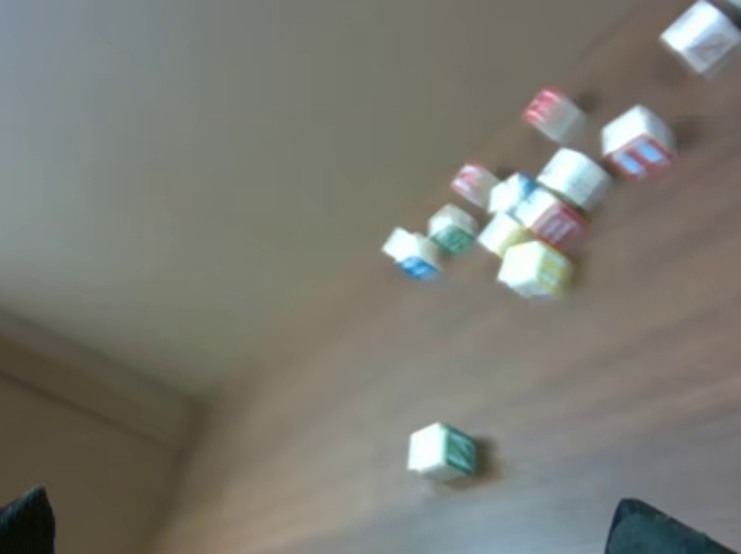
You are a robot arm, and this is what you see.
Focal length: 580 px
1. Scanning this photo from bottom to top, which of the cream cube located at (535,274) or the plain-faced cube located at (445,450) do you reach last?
the cream cube
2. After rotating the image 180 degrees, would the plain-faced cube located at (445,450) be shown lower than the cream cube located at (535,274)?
no
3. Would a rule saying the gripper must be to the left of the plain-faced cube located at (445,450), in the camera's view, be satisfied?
yes
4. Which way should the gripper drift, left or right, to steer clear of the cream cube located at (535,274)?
left
